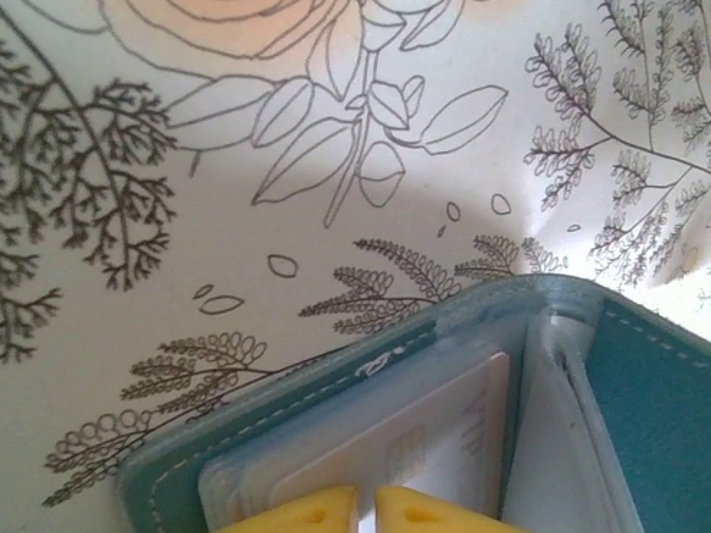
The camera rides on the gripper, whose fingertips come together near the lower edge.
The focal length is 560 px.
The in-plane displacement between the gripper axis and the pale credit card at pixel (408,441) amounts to 7 mm right and 9 mm up.
